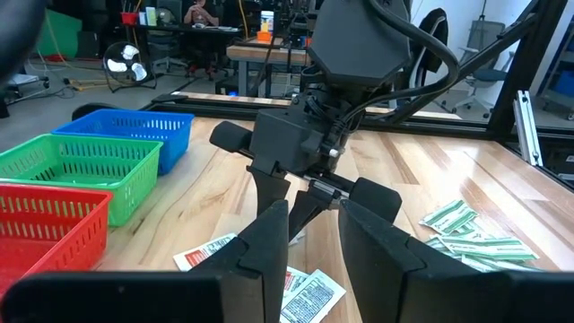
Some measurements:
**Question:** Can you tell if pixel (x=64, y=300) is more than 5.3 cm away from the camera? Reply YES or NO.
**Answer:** NO

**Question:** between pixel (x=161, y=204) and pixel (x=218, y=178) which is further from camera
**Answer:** pixel (x=218, y=178)

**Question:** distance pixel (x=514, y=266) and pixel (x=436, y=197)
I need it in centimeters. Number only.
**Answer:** 12

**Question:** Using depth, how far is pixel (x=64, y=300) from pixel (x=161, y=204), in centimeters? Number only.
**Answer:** 33

